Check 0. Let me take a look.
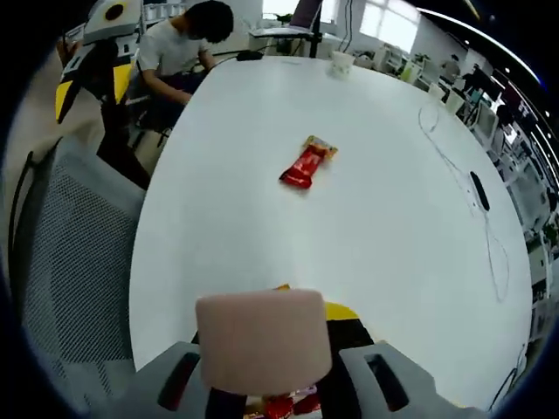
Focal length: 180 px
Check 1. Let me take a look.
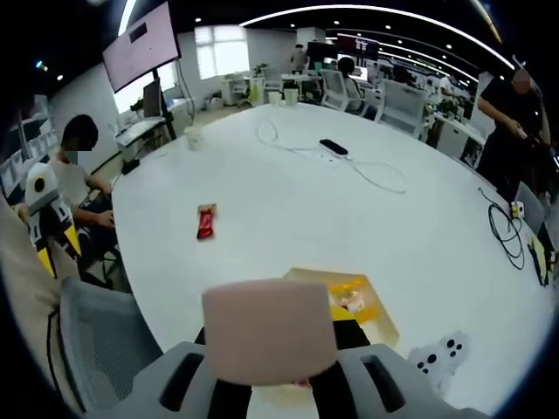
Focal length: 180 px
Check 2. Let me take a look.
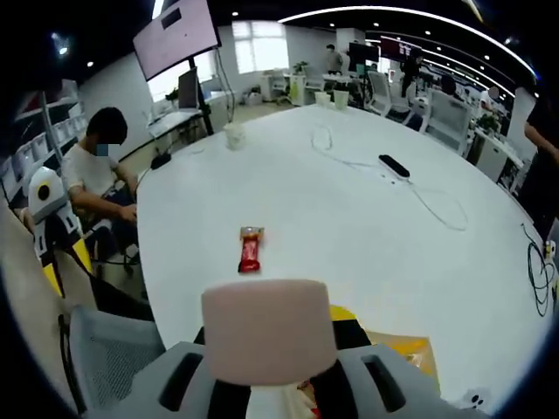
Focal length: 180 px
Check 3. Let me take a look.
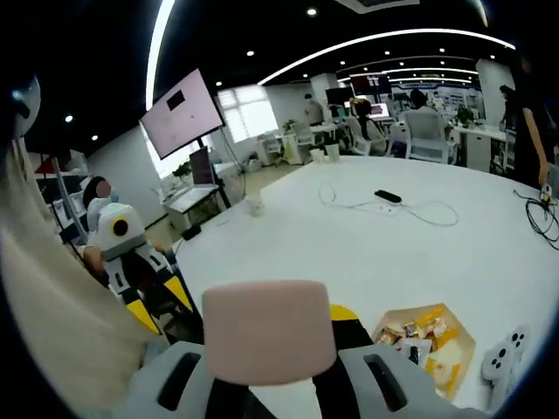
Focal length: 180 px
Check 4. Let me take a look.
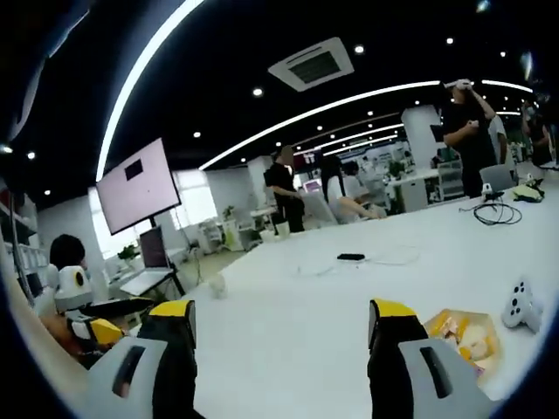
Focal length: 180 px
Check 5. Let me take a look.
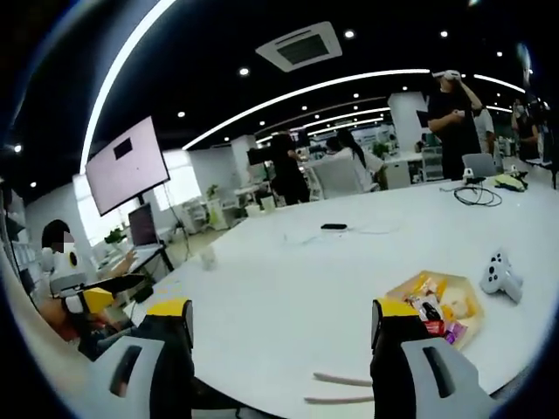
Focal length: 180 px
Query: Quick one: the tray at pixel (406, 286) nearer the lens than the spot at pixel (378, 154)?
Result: Yes.
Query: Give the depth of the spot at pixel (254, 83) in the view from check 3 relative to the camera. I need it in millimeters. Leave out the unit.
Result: 4505
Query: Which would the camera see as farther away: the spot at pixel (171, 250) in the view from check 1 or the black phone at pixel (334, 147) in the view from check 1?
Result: black phone at pixel (334, 147) in the view from check 1
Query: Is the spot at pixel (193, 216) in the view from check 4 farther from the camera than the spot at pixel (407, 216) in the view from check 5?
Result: Yes.
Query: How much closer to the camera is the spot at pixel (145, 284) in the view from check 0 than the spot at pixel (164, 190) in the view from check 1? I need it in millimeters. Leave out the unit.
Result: 310
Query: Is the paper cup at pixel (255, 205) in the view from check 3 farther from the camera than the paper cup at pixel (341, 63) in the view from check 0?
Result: Yes.
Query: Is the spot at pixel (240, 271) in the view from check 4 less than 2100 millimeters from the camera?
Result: Yes.
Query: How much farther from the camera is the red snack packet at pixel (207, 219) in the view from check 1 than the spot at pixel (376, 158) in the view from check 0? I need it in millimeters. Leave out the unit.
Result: 102
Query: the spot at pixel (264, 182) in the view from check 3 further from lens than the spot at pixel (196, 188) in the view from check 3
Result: Yes.
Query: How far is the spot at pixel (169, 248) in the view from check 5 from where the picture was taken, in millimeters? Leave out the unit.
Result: 3910
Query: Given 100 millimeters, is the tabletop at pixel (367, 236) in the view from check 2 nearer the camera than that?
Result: No.
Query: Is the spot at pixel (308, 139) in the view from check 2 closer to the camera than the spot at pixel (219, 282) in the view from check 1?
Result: No.
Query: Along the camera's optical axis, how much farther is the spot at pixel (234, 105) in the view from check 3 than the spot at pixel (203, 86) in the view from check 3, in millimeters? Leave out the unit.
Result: 3754
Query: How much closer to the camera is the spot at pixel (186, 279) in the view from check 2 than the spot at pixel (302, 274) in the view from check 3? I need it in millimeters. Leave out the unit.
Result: 144
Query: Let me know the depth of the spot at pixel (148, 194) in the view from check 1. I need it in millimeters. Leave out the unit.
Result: 455
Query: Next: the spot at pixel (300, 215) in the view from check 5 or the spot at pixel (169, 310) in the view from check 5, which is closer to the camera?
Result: spot at pixel (169, 310) in the view from check 5
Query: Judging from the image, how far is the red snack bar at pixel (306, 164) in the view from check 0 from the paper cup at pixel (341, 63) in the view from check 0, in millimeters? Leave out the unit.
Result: 436
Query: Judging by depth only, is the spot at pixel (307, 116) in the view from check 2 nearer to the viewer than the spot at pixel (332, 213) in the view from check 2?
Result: No.
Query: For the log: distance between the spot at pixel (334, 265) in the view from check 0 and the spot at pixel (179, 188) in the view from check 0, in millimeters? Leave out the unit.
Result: 205
